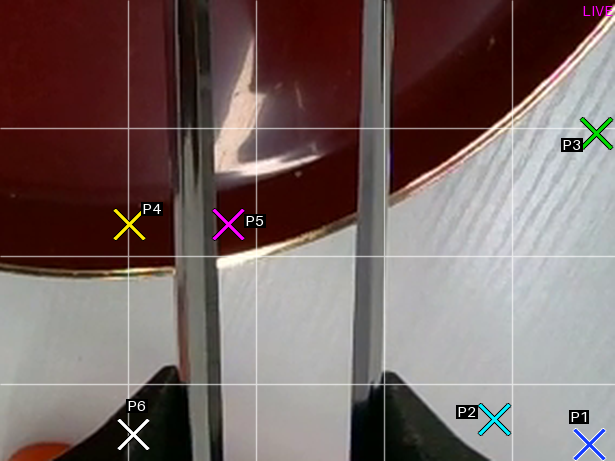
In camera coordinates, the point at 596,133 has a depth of 22.1 cm.
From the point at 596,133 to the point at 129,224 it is 12.5 cm.
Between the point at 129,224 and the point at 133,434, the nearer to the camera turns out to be the point at 133,434.
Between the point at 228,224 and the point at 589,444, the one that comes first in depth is the point at 228,224.
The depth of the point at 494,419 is 26.4 cm.
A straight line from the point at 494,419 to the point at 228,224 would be 10.9 cm long.
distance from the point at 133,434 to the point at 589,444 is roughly 20.1 cm
